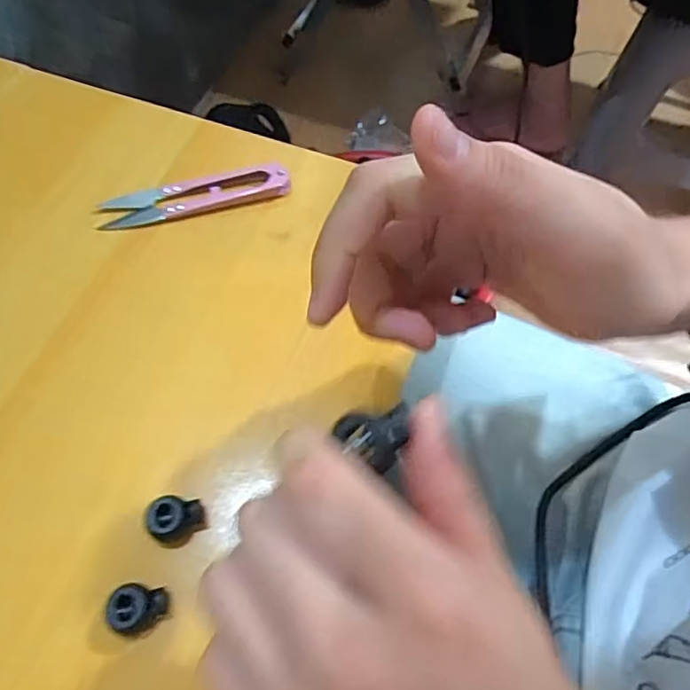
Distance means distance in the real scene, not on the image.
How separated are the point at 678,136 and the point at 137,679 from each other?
48.00 inches

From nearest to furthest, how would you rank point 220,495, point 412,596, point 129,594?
point 412,596, point 129,594, point 220,495

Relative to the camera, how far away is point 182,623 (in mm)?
221

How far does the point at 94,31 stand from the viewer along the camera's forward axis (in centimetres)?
74.3

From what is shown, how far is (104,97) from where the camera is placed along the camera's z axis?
0.353 metres

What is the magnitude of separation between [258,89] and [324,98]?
12.2 cm

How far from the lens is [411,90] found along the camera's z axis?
1.090 meters

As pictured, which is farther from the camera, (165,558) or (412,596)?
(165,558)

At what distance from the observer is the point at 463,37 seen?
44.95 inches

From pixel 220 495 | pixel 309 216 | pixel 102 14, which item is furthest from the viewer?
pixel 102 14

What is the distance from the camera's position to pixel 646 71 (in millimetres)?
836

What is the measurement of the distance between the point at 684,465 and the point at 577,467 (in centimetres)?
5.4

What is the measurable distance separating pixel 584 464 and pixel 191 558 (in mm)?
207

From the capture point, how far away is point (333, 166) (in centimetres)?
33.2

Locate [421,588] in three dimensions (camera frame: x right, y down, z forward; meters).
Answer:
(0.016, 0.052, 0.125)

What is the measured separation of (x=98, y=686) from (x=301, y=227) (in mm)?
219

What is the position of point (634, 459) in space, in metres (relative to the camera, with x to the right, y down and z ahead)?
(0.144, 0.057, 0.290)

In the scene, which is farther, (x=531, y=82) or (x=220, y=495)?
(x=531, y=82)

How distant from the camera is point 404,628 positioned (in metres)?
0.121

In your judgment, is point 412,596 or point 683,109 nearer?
point 412,596

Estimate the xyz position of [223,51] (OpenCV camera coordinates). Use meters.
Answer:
(-0.211, -0.512, 1.021)

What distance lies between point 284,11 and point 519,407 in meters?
1.118

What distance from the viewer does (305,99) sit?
43.13 inches
